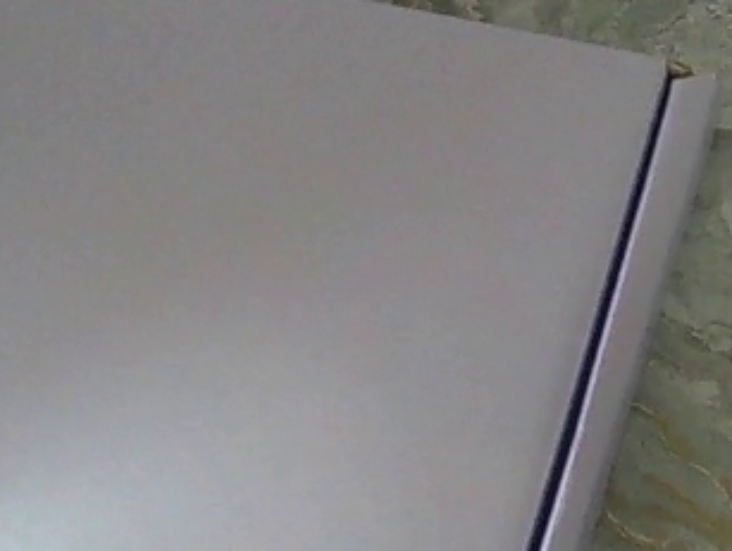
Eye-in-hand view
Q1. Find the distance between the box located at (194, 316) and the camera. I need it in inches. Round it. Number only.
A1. 7

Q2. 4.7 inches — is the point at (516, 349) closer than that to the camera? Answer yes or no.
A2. No.

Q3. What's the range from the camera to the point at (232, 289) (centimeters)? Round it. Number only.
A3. 18

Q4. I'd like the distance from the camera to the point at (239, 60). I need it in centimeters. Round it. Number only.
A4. 18

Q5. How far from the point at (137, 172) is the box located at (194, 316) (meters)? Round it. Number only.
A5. 0.03

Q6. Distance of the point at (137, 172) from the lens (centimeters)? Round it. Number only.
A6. 19

